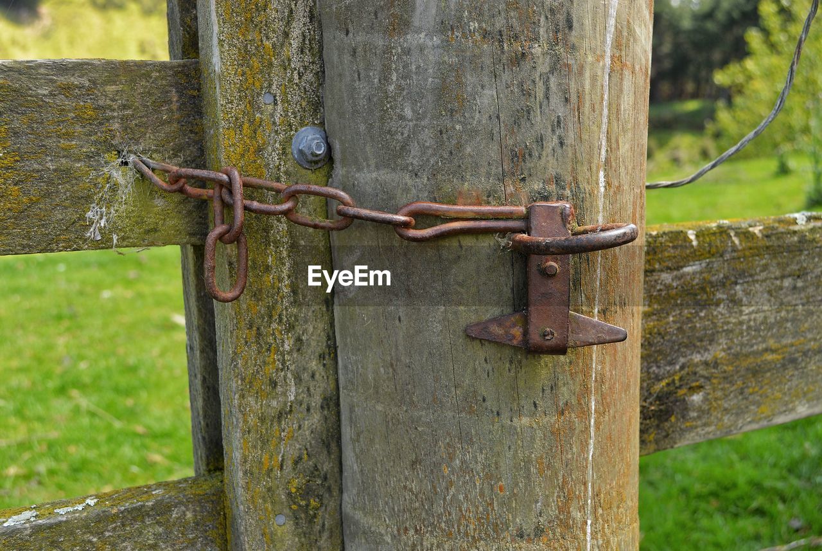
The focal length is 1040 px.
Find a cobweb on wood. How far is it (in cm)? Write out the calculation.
Pixel: (109, 193)
Edge pixels: (94, 240), (124, 148)
Size in pixels = sqrt((124 - 94)^2 + (240 - 148)^2) = 97 px
Real size: about 7.0 cm
Distance from the camera = focal length * real size / size in pixels = 1040 * 7.0 / 97 = 75.1 cm
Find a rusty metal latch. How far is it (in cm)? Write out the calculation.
Pixel: (554, 283)
Edge pixels: (531, 351), (572, 206)
Size in pixels = sqrt((572 - 531)^2 + (351 - 206)^2) = 151 px
Real size: about 10.5 cm
Distance from the camera = focal length * real size / size in pixels = 1040 * 10.5 / 151 = 72.3 cm
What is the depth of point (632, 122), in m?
0.76
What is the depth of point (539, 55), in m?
0.72
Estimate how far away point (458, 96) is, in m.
0.72
